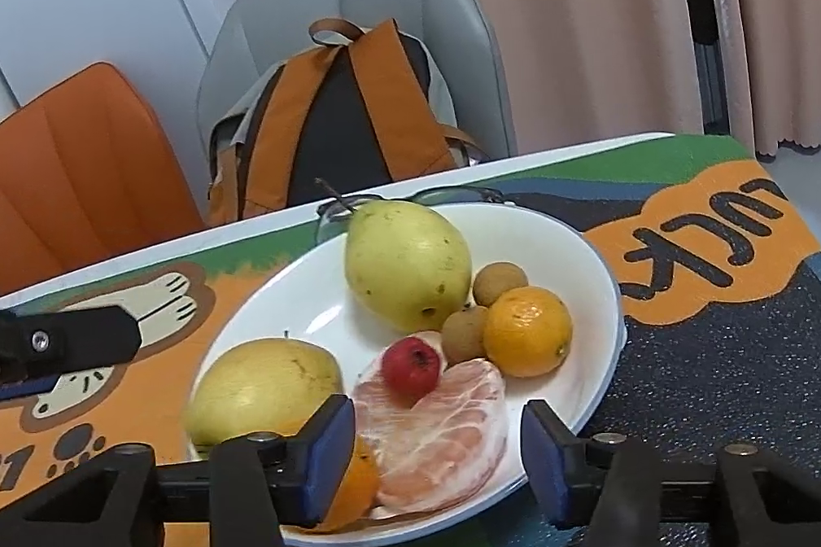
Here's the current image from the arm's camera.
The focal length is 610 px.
Looking at the picture, what's the actual width of the small red fruit seen at (409, 365)?
=> That'd be about 1.0 in.
